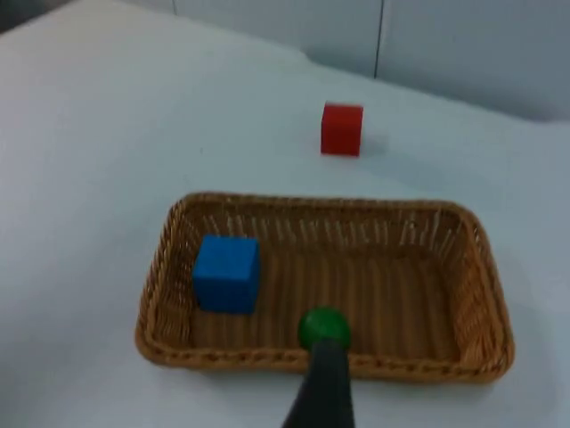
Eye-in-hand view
Relative to the camera, is the surface at (113,332) farther off than the surface at (295,166)? Reply YES or NO.

NO

For the log: distance between the surface at (108,194) and the surface at (295,166)? No need to be exact.

roughly 23 cm

Give the depth of the surface at (472,250) relative to the camera. No need to be exact.

Roughly 49 cm from the viewpoint.

From the camera's viewpoint, is the surface at (108,194) closer in than the surface at (184,119)? Reply YES or NO.

YES

Under 100 cm from the camera, the surface at (548,46)? Reply YES or NO.

YES

How far away does the surface at (117,352) sit from the point where this was shot? No need to be exact.

48 cm or so.

In three-dimensional space, how far apart are the surface at (548,46) and the surface at (117,352)? No need to be exact.

I'd say 63 cm.

Measure the straight-line distance from the surface at (113,332) to the surface at (184,119). No need to be exact.

Estimated: 36 cm.

